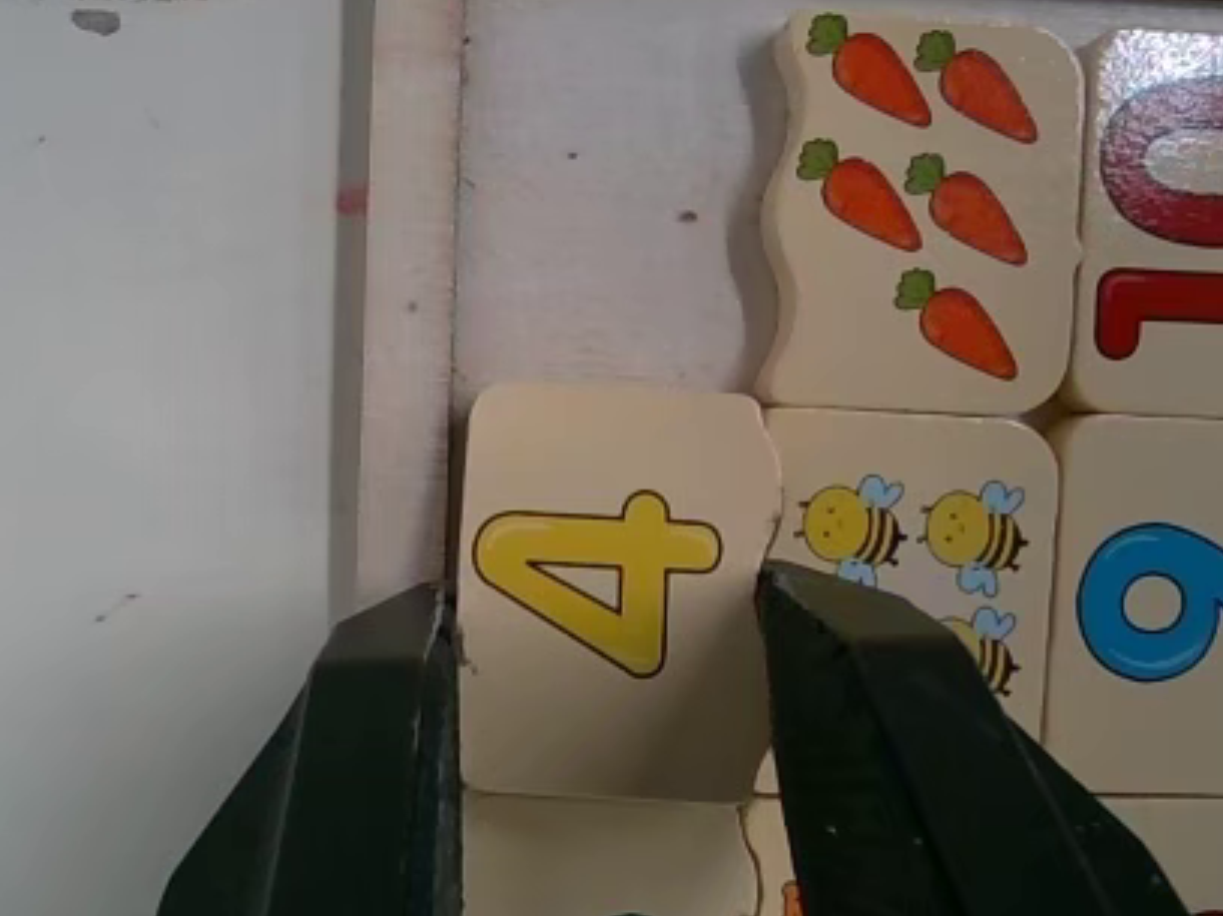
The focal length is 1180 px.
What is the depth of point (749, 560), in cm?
10.5
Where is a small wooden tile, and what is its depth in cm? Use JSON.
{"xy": [1200, 527], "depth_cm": 10.9}
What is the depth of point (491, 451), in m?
0.11
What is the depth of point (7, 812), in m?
0.11
